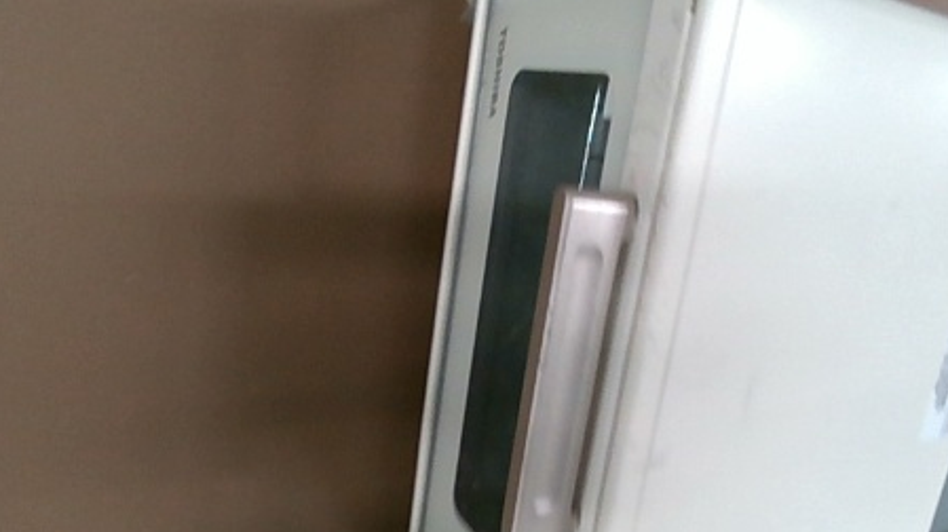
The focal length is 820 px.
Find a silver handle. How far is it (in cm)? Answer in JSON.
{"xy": [592, 224], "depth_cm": 27.7}
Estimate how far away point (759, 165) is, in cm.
28.1
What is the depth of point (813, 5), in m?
0.272
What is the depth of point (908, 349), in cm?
35.4
